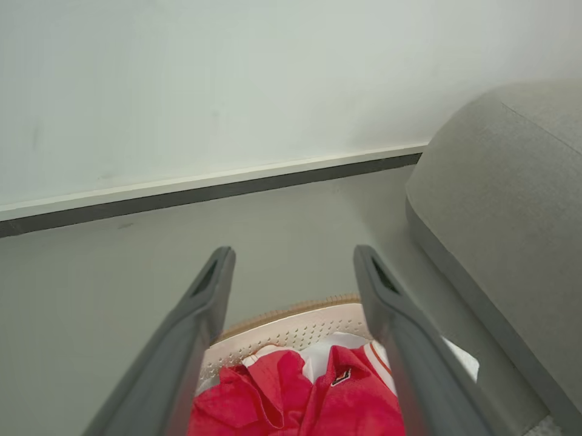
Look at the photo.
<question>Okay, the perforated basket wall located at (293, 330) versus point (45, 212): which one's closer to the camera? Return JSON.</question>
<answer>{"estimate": "perforated basket wall located at (293, 330)"}</answer>
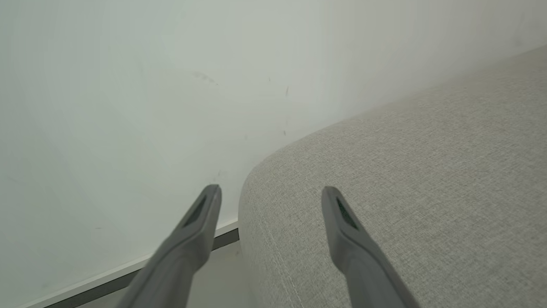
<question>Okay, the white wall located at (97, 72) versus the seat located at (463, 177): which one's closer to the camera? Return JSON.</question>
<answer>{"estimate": "seat"}</answer>
